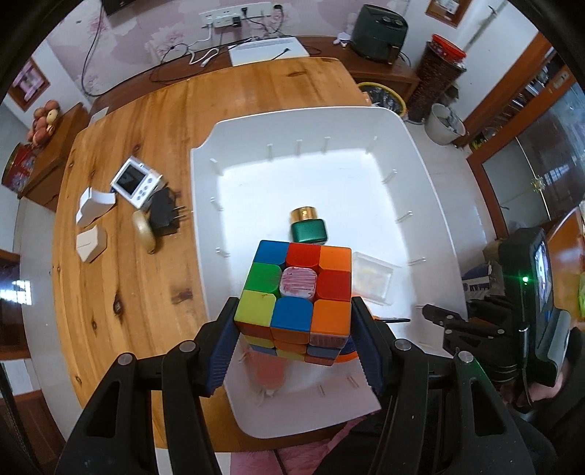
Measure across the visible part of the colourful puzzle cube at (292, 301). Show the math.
Actual size: about 5.3 cm
Endpoints: (241, 296), (350, 308)
Size in the image = sqrt((350 - 241)^2 + (308 - 296)^2) = 110 px
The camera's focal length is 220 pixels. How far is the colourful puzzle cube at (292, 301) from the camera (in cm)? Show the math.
Depth = focal length * actual size / size in the image = 220 * 5.3 / 110 = 10.6 cm
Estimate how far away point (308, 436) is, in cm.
21.4
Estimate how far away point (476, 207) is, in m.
1.06
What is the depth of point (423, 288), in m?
0.24
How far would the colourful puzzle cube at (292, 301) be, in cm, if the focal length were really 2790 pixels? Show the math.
Depth = focal length * actual size / size in the image = 2790 * 5.3 / 110 = 134.4 cm
